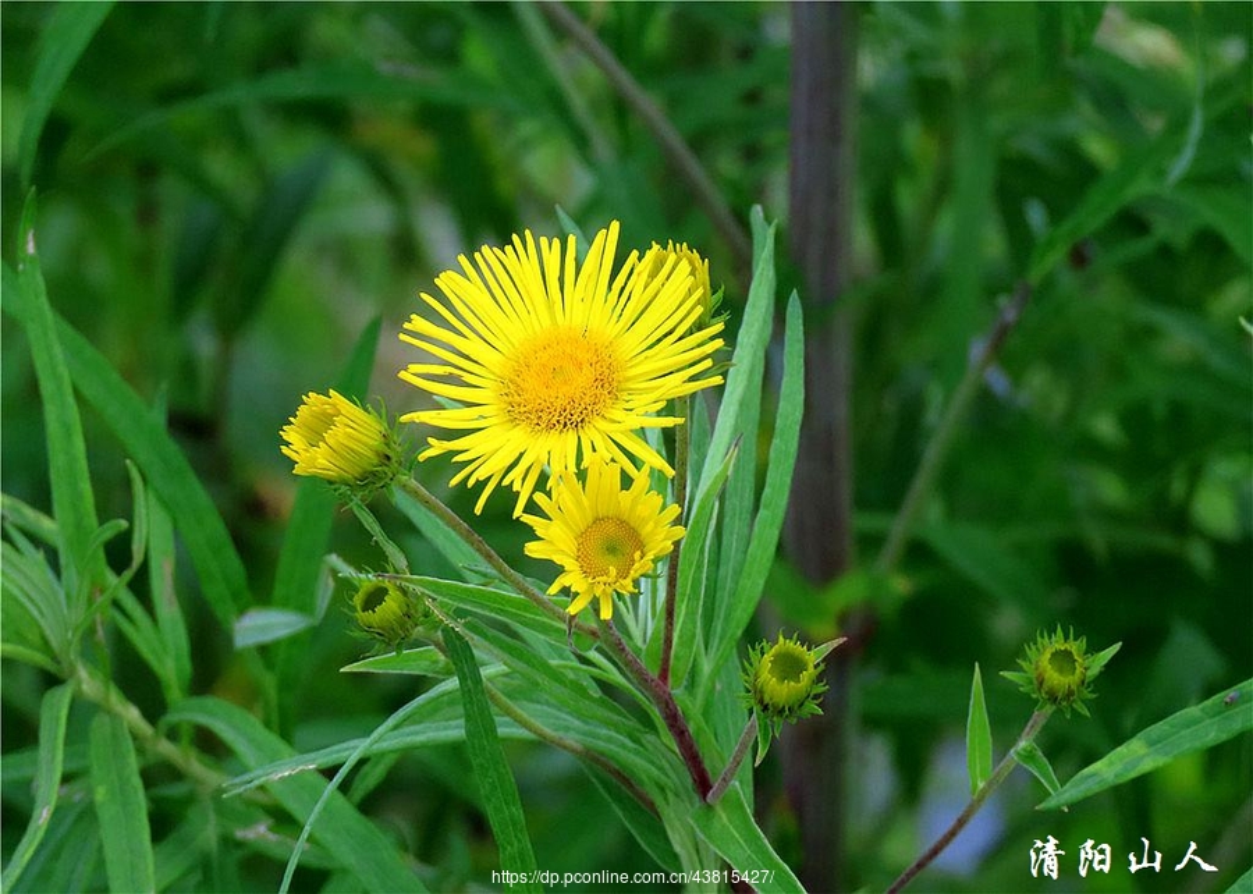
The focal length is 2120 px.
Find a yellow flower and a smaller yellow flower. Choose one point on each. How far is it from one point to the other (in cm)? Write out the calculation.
Yellow flower: pixel (556, 358), depth ≈ 22.1 cm
Smaller yellow flower: pixel (602, 534), depth ≈ 20.3 cm
Offset in the image plane ≈ 1.8 cm
Depth offset = 22.1 − 20.3 = 1.8 cm
Distance = √(offset in the image plane² + depth offset²) = √(1.8² + 1.8²) = 2.5 cm
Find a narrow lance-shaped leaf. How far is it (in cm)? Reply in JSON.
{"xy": [60, 429], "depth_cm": 26.2}
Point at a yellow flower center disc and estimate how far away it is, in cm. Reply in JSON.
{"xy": [561, 380], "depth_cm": 21.7}
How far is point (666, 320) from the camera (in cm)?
21.9
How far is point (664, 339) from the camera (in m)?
0.222
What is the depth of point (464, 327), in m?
0.225
